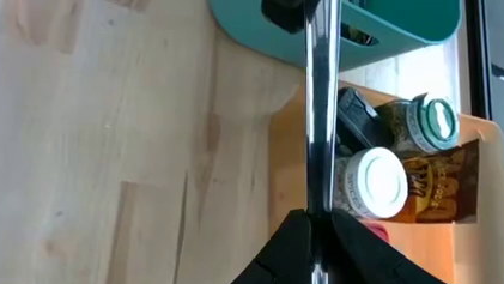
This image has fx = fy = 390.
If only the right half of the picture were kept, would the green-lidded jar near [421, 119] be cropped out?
no
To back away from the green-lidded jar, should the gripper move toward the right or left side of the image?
left
